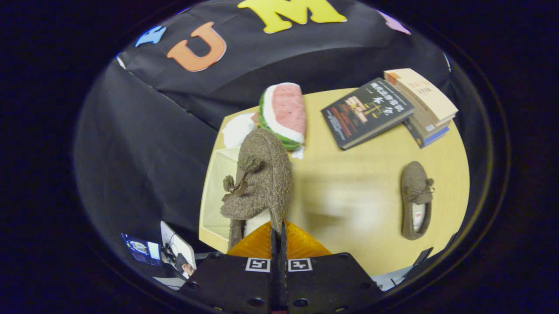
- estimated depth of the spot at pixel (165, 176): 736 millimeters.
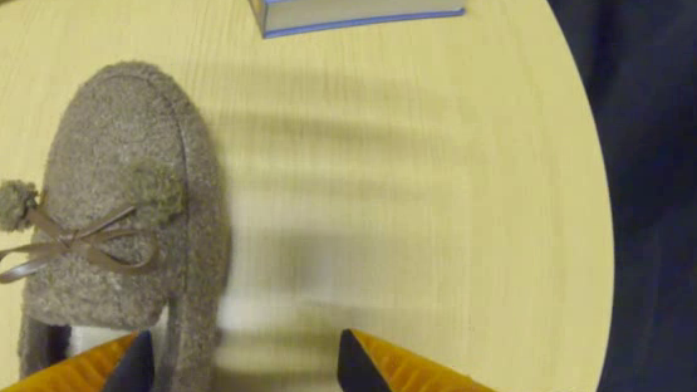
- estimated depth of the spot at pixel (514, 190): 258 millimeters.
